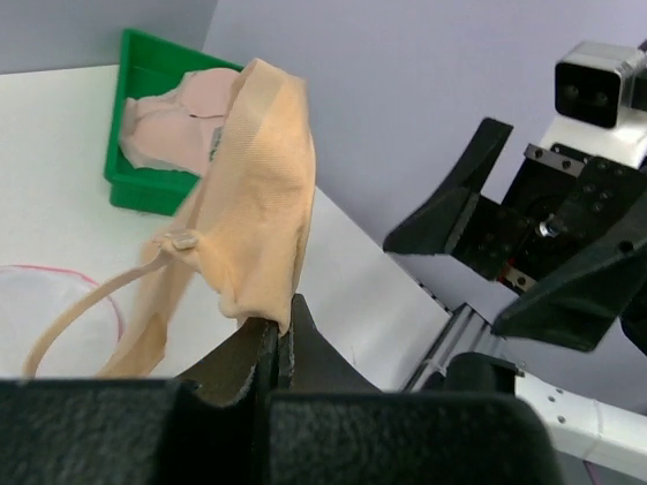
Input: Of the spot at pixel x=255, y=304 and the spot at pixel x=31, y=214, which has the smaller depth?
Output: The spot at pixel x=255, y=304.
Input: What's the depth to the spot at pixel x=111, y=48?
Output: 740mm.
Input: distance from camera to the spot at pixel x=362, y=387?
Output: 74mm.
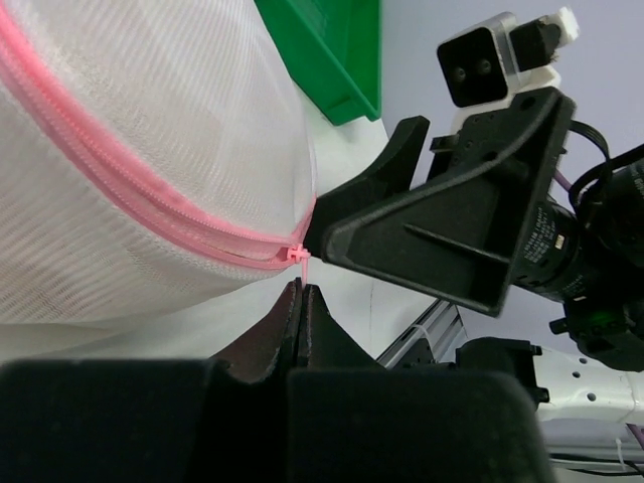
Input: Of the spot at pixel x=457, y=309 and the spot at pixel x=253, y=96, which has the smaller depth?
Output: The spot at pixel x=253, y=96.
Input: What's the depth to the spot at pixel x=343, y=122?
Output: 522mm.
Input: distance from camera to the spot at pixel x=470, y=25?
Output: 638mm.
